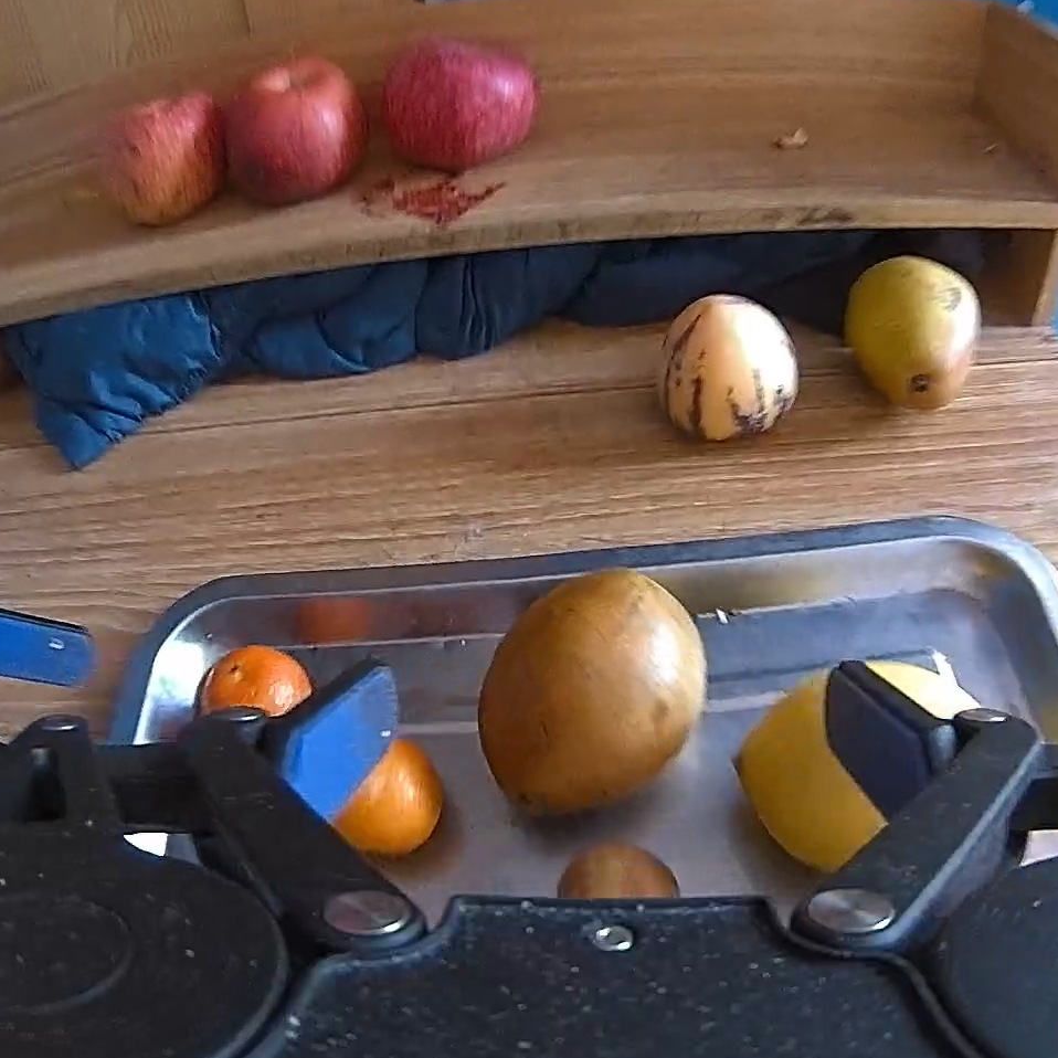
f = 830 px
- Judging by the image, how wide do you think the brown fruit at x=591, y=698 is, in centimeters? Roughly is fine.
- Approximately 7 centimeters.
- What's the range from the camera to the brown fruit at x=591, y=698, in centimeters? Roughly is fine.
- The depth is 19 centimeters.
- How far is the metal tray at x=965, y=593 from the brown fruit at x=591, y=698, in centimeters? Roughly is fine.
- I get 14 centimeters.
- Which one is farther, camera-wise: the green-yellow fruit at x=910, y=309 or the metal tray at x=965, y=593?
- That would be the green-yellow fruit.
